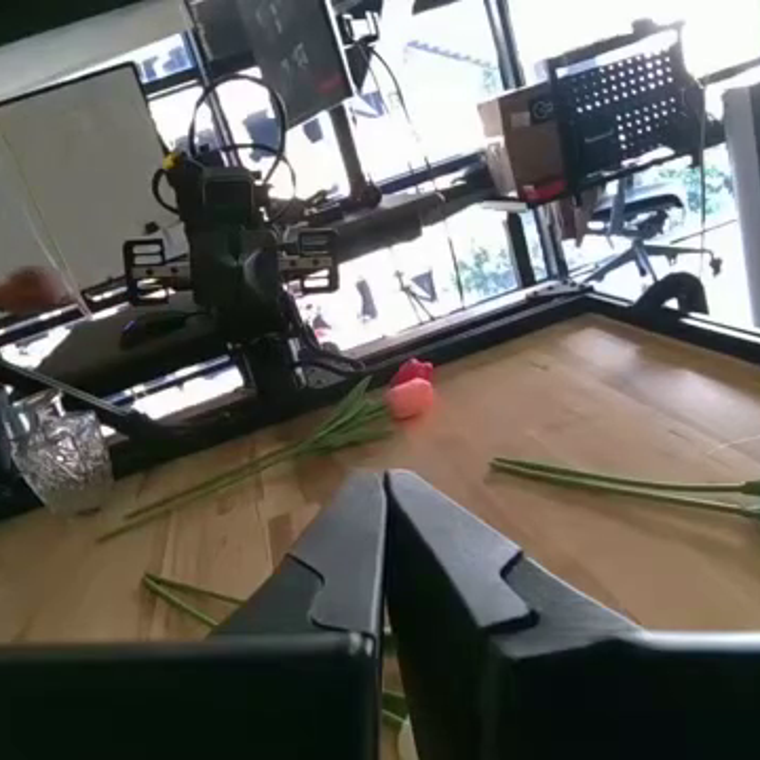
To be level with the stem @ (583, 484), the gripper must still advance thirty-one centimetres.
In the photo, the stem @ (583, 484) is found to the right of the gripper.
